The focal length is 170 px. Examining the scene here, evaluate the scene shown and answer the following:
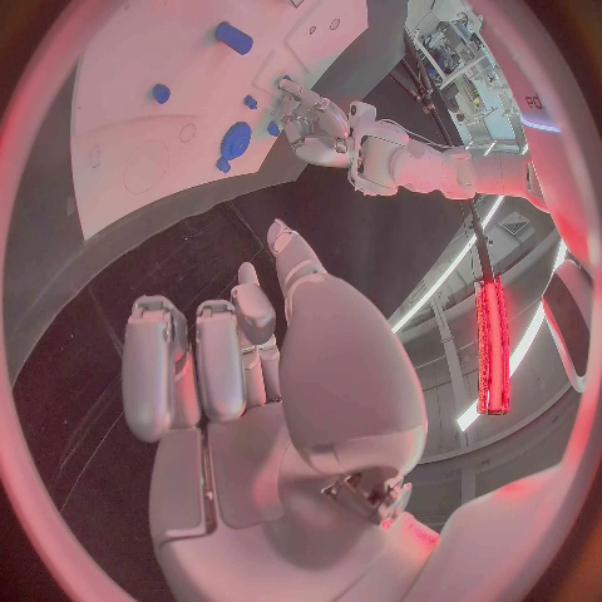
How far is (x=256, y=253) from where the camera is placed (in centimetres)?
103.0

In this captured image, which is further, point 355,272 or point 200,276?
point 355,272

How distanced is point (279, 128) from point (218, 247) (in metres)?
0.67

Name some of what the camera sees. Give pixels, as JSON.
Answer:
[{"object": "board", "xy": [139, 164]}]

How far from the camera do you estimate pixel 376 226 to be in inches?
39.55

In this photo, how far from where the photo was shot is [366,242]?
41.64 inches

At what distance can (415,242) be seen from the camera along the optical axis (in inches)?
40.51

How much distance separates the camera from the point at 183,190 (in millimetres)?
228

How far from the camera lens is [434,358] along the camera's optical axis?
7.063ft

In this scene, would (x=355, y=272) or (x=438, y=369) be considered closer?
(x=355, y=272)

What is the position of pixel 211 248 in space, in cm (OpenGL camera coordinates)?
(-45.1, 22.1, -82.1)

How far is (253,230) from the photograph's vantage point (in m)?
1.05

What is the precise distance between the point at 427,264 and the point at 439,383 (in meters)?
2.17

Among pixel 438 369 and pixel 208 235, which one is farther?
pixel 438 369

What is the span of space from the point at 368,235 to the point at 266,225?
667 mm

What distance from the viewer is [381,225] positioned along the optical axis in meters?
1.00

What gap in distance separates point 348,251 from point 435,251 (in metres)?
0.76

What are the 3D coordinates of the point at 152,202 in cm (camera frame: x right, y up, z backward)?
(-21.4, 11.7, -18.2)
